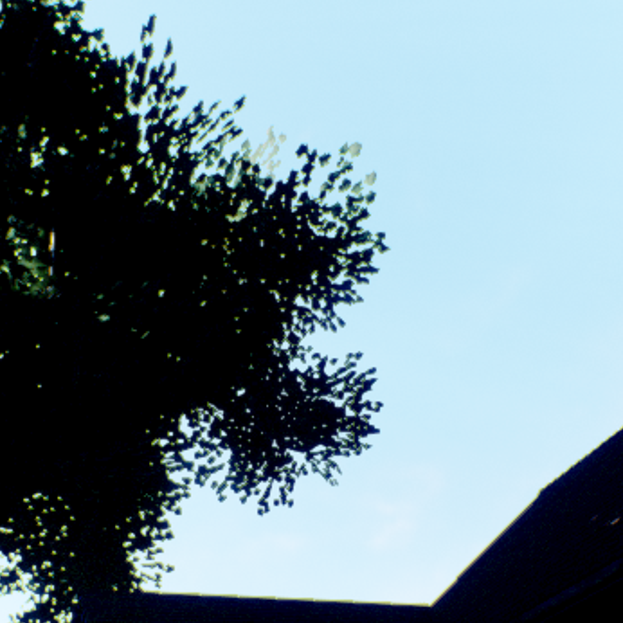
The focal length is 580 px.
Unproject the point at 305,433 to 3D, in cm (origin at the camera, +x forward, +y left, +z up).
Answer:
(1582, 21, -349)

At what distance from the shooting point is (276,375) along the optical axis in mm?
18206

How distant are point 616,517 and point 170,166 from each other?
1422 cm

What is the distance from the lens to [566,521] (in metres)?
10.0

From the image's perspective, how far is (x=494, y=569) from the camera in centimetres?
1109

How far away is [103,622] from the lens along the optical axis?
8.45m

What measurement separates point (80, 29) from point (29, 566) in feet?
59.3

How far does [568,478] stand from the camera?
13222 millimetres

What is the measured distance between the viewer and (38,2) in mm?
17840

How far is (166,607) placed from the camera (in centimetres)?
975

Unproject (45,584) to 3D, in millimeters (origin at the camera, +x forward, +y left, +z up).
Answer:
(20638, 10544, -10778)

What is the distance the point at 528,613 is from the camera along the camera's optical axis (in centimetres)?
733

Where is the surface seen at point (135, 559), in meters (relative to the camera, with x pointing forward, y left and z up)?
(20.53, 6.81, -9.57)

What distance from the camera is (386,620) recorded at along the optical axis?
11.3 meters
